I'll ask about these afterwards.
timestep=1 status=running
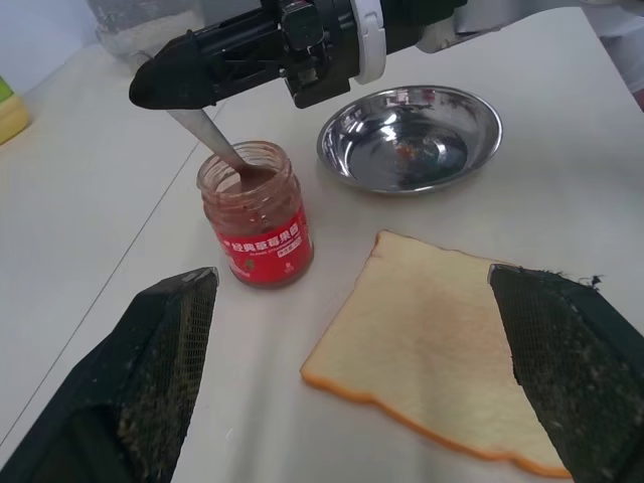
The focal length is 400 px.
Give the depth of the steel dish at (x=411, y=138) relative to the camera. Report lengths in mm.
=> ~328mm
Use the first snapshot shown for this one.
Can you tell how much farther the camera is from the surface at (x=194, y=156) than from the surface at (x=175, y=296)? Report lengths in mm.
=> ~310mm
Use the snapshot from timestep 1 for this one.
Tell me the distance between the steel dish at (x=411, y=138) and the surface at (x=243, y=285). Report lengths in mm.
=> ~182mm
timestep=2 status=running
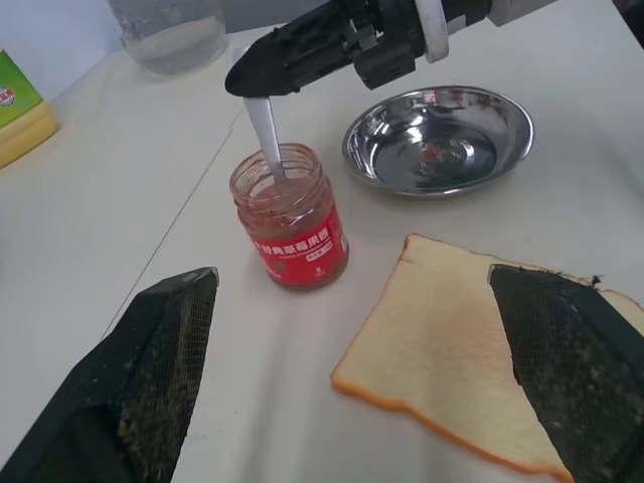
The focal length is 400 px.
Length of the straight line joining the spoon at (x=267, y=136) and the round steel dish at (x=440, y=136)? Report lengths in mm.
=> ~162mm
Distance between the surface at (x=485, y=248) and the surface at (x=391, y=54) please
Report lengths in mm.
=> ~127mm
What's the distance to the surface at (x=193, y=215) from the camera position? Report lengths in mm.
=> ~336mm
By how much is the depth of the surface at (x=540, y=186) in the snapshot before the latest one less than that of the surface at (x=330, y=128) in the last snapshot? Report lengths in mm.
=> 108mm
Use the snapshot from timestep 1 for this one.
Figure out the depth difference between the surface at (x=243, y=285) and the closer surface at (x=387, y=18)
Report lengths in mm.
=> ~92mm
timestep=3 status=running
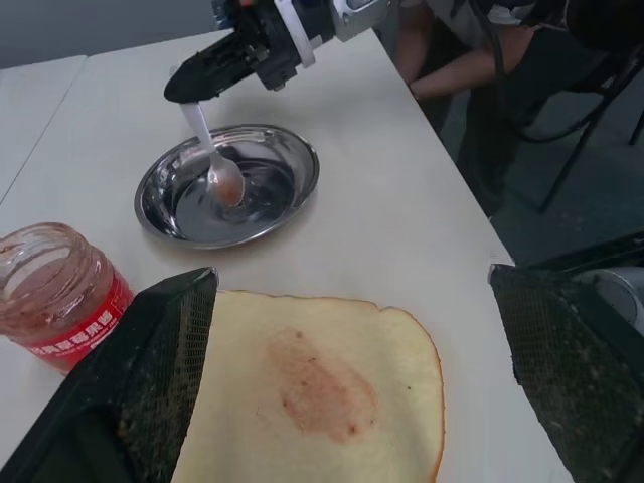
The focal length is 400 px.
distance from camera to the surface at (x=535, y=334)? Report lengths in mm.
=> ~80mm
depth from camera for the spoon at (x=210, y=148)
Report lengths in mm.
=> ~328mm
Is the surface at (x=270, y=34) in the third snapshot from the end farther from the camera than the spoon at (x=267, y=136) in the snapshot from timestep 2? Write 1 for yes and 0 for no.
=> 0
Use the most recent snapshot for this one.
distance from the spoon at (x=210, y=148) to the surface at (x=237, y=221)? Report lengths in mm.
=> ~81mm
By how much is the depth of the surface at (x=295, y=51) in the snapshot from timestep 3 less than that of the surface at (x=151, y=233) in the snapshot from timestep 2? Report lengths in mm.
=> 46mm
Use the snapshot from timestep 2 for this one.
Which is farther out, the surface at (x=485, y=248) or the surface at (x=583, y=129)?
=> the surface at (x=583, y=129)
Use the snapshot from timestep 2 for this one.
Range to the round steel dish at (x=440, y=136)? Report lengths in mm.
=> ~321mm
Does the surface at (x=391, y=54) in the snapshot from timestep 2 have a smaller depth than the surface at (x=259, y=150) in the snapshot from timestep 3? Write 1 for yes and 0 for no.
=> 1
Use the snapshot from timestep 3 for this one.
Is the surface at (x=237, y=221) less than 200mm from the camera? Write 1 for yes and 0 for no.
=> 0
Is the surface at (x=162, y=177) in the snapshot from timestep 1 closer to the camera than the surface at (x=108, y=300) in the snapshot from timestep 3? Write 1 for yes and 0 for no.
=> 0
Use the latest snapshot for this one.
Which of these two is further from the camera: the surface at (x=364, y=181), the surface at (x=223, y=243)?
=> the surface at (x=364, y=181)
